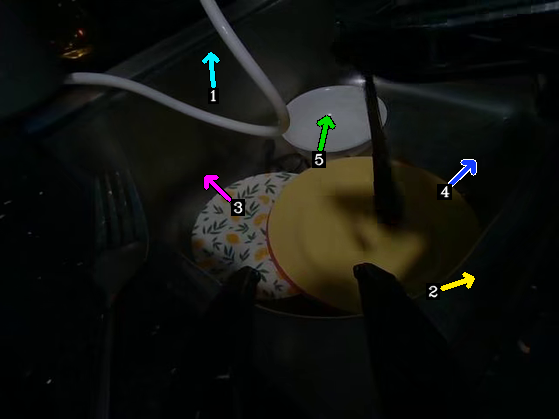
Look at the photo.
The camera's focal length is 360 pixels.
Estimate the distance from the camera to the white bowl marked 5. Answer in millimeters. Roughly 496 mm.
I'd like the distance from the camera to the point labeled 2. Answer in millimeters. That's 155 mm.
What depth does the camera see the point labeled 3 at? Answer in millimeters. It's about 449 mm away.
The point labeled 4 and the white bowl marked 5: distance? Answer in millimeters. It comes to 197 mm.
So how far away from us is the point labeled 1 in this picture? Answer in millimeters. It's about 398 mm away.
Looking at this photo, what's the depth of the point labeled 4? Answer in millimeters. Somewhere near 432 mm.
